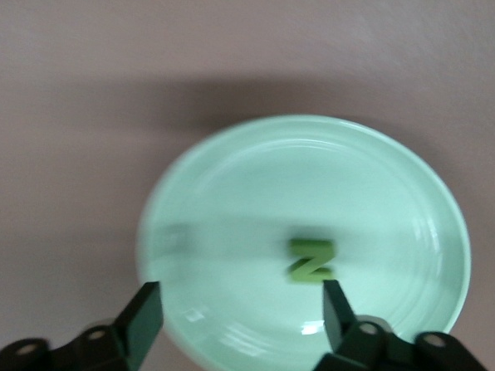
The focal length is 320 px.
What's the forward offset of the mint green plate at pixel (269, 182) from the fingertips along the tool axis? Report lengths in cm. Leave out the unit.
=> 4.5
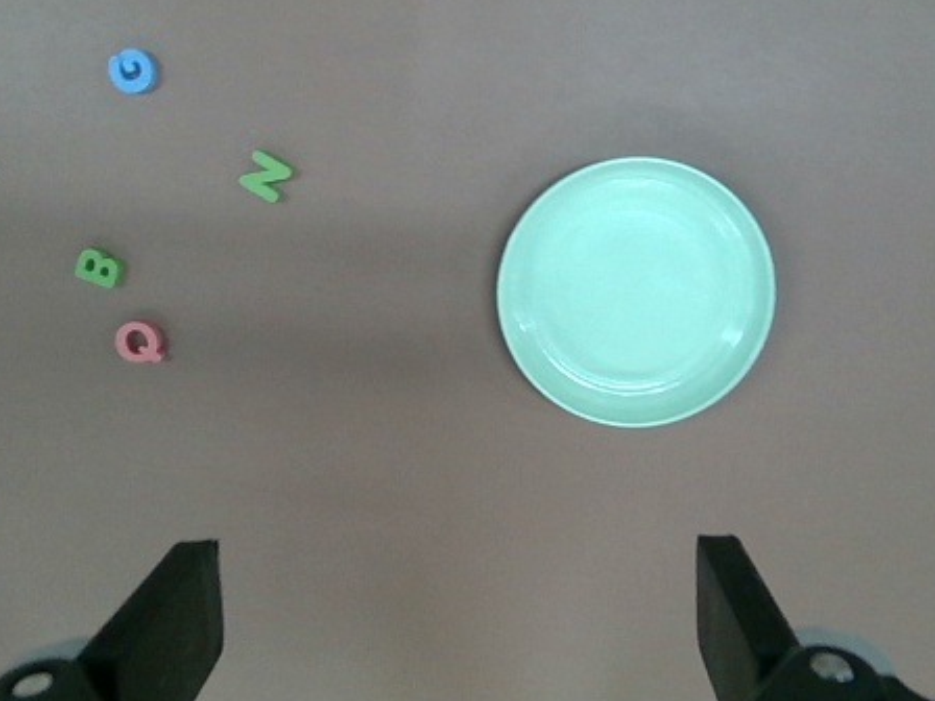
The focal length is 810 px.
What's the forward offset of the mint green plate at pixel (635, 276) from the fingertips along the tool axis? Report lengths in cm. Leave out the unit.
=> 43.6
